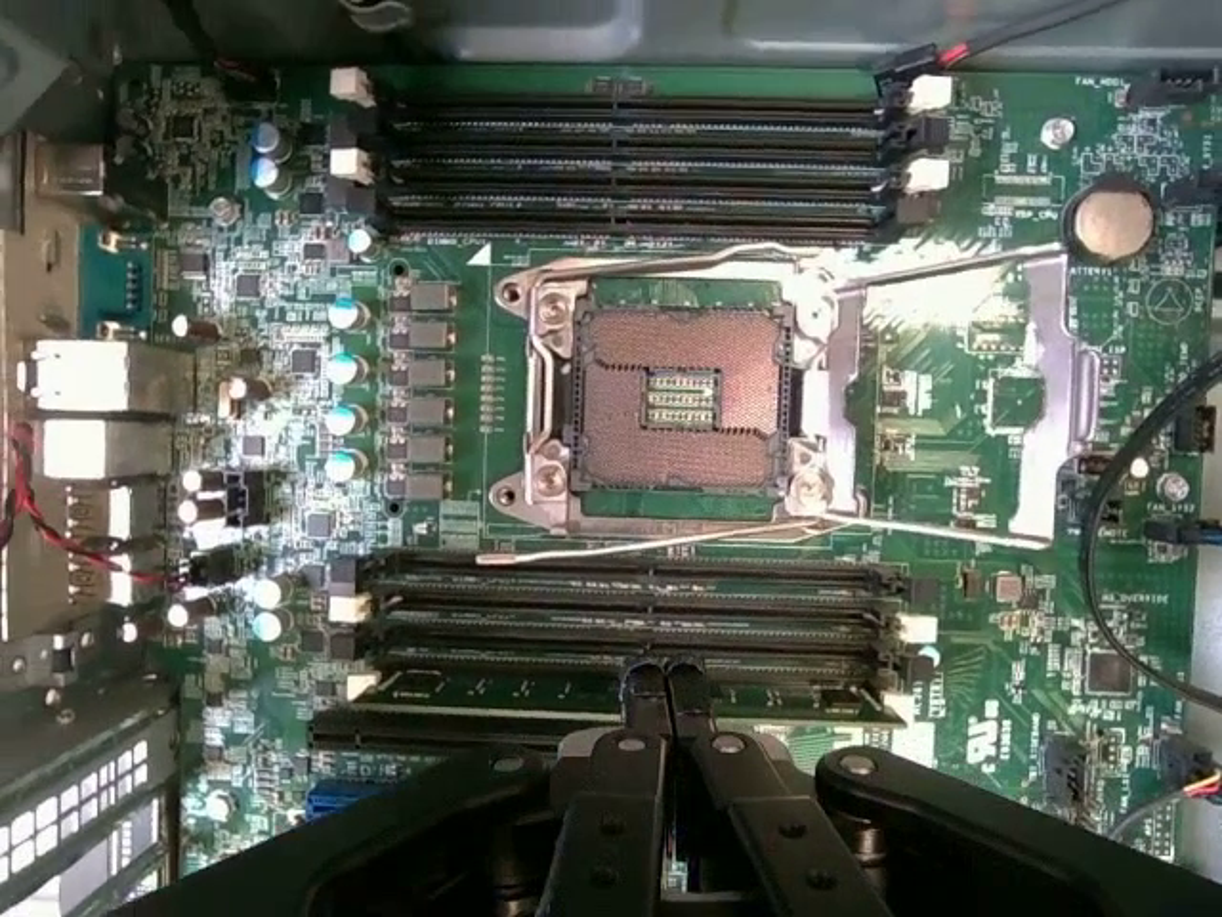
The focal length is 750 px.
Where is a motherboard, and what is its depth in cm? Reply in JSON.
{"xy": [592, 367], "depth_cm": 20.5}
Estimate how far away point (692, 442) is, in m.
0.20
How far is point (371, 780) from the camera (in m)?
0.21
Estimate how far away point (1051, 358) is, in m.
0.15
